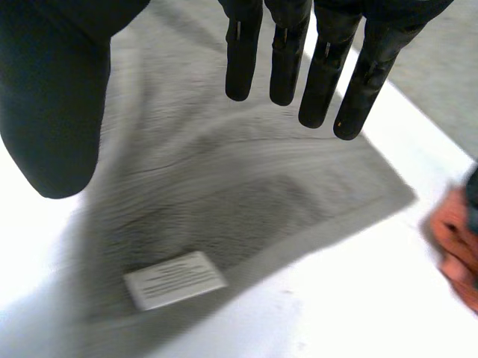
Question: How broad is the white care label seen at (175, 280)?
A) 8 millimeters
B) 14 millimeters
C) 24 millimeters
D) 41 millimeters
Answer: C) 24 millimeters

Question: Roughly how long would you say the white care label seen at (175, 280) is?
A) 53 millimeters
B) 75 millimeters
C) 38 millimeters
Answer: A) 53 millimeters

Question: Which has more distance from the camera: the cloth seen at (246, 194) or the white care label seen at (175, 280)?
A) the cloth
B) the white care label
Answer: A) the cloth

